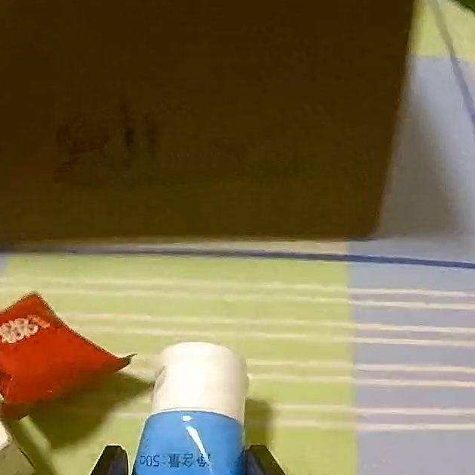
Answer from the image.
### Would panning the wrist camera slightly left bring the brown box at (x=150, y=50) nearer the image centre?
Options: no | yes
yes

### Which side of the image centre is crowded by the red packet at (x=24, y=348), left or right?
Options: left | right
left

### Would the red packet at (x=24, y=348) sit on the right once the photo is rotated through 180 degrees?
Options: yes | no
yes

